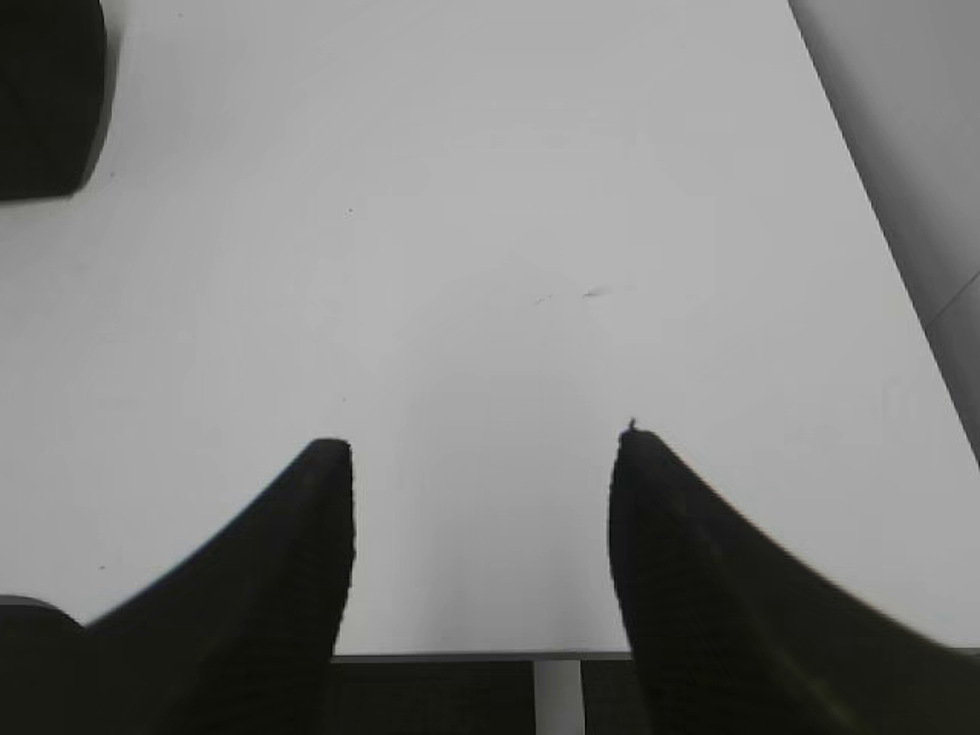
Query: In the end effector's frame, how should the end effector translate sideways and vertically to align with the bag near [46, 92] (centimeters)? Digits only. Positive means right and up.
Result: -16.6, 3.9
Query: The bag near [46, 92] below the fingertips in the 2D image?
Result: no
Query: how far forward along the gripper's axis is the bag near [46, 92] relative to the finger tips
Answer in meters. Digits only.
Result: 0.211
